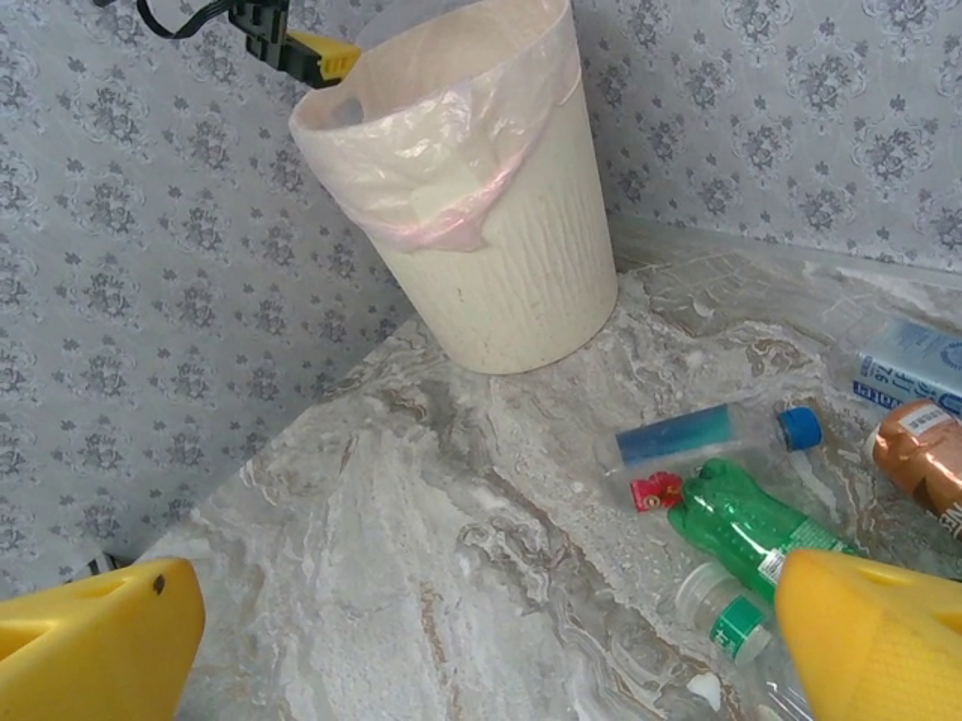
Input: In the image, does the gripper appear to the left of the green bottle located at column 753, row 527? Write 1 for yes and 0 for no.
Output: 1
Input: which way does the copper-coloured bottle located at column 917, row 451 need to move to get to the green bottle located at column 753, row 527? left or right?
Output: Left
